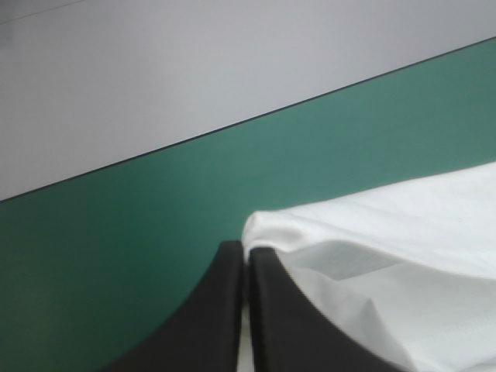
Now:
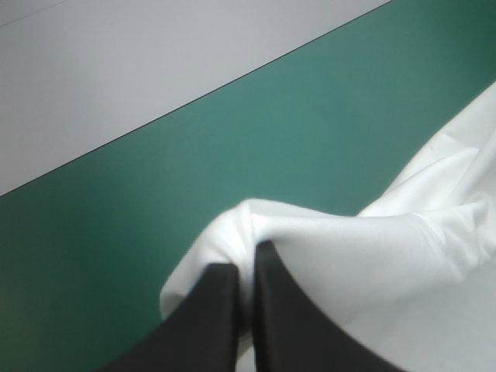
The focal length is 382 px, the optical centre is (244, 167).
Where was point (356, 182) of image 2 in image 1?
out of view
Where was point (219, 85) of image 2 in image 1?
[403, 65]
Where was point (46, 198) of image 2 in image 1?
[75, 220]
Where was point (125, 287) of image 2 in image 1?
out of view
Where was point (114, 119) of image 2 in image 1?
[214, 98]
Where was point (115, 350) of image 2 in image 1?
out of view
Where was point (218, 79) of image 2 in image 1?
[401, 55]
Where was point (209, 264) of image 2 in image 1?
on the gripper
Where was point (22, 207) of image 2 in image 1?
[27, 230]
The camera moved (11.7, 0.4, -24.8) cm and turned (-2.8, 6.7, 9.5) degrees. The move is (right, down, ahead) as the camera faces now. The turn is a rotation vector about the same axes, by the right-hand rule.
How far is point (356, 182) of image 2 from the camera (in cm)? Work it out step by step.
In image 1: out of view, so can't triangulate
Estimated depth ≈ 48.4 cm
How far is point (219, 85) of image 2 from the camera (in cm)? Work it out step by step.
In image 1: (403, 65)
Lens distortion: small
Corrected for the turn = (403, 65) rotated by (2.8, -6.7, -9.5) degrees = (335, 28)
Shift in x = 335 - 219 = 116 px
Pixels from centre = 335 - 244 = 91 px
Depth = (focal length × move right - pixels from centre × move ahead) / shift = (382 × 11.7 - 91 × (-24.8)) / 116 = (4469.4 - (-2256.8)) / 116 = 6726.2 / 116 = 58.0 cm
